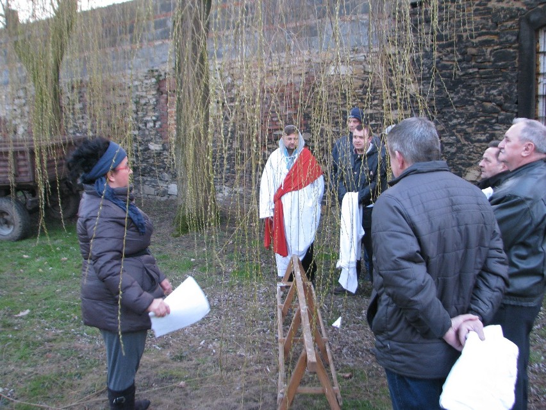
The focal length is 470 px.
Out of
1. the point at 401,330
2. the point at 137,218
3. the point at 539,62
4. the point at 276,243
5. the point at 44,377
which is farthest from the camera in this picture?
the point at 539,62

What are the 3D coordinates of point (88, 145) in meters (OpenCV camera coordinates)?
(-0.91, -0.30, 2.34)

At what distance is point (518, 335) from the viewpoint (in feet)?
7.67

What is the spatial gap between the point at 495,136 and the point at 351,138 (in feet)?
10.1

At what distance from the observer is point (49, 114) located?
115 inches

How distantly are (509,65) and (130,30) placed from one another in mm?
4883

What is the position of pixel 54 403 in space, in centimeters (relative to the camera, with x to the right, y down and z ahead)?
(-143, 131, 310)

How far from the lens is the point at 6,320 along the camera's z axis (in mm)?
4309

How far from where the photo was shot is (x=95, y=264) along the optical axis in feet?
7.55

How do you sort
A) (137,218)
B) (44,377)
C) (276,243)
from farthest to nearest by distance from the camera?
(276,243) > (44,377) > (137,218)

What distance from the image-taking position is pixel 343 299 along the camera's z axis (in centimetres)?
468

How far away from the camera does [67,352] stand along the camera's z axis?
12.4ft

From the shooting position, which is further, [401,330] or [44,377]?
[44,377]

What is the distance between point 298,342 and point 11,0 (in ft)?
10.8

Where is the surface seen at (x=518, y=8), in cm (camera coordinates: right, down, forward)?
(301, -241, 577)

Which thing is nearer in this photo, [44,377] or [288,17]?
[288,17]

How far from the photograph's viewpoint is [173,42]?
6.56ft

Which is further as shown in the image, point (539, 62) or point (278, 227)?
point (539, 62)

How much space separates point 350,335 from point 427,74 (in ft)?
10.9

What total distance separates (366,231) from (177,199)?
346 centimetres

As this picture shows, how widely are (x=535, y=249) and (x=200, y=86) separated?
1.77 meters

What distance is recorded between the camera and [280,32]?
6.75 feet

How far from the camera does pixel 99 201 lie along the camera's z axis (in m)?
2.36
